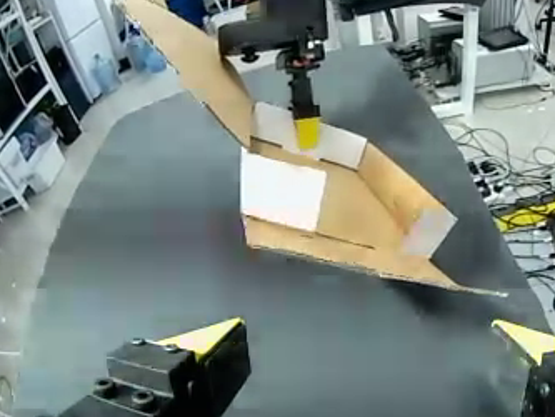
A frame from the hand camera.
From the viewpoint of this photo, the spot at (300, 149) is 38.0 cm away.
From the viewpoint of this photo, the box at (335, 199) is 30.8 cm away.
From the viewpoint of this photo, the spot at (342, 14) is 123.8 cm away.
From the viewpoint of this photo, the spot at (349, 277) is 33.4 cm away.
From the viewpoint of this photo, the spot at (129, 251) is 46.9 cm away.
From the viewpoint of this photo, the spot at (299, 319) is 32.2 cm away.
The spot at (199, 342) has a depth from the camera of 9.8 cm.
